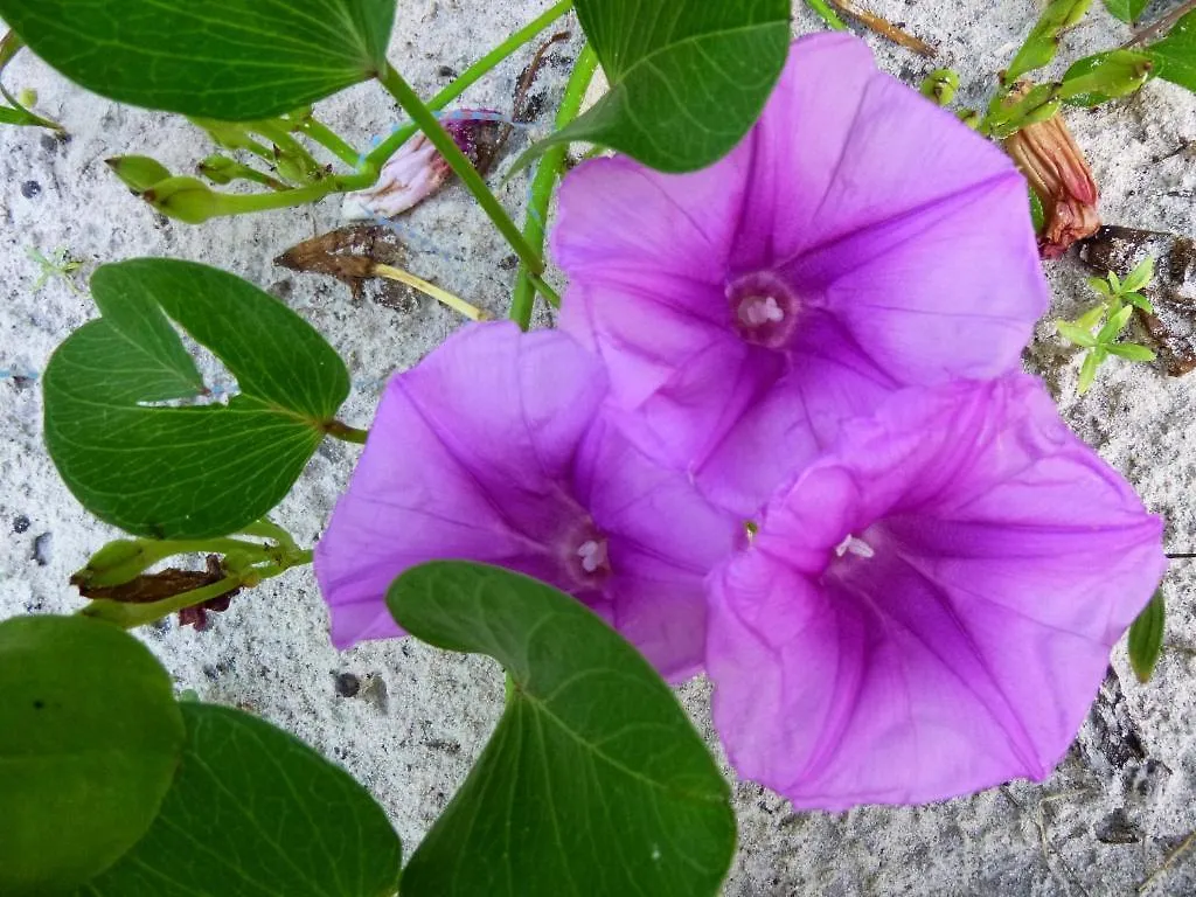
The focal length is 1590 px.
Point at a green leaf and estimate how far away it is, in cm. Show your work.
Location: (190, 440)
Edges: (47, 433), (343, 363)
Size in the image = sqrt((343 - 47)^2 + (433 - 363)^2) = 304 px
Actual size ≈ 4.1 cm
Distance from the camera = focal length * actual size / size in the image = 1590 * 4.1 / 304 = 21.4 cm
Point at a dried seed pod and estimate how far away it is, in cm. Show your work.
Location: (1056, 183)
Edges: (1038, 122), (1075, 242)
Size in the image = sqrt((1075 - 1038)^2 + (242 - 122)^2) = 126 px
Actual size ≈ 2.0 cm
Distance from the camera = focal length * actual size / size in the image = 1590 * 2.0 / 126 = 25.2 cm
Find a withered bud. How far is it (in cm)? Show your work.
Location: (425, 166)
Edges: (345, 218), (500, 117)
Size in the image = sqrt((500 - 345)^2 + (218 - 117)^2) = 185 px
Actual size ≈ 3.3 cm
Distance from the camera = focal length * actual size / size in the image = 1590 * 3.3 / 185 = 28.4 cm
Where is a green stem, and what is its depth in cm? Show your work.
Location: (547, 186)
Edges: (517, 325), (588, 44)
Size in the image = sqrt((588 - 517)^2 + (325 - 44)^2) = 290 px
Actual size ≈ 4.5 cm
Distance from the camera = focal length * actual size / size in the image = 1590 * 4.5 / 290 = 24.7 cm
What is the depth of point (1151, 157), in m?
0.27
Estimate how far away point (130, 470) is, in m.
0.21
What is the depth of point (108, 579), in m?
0.22
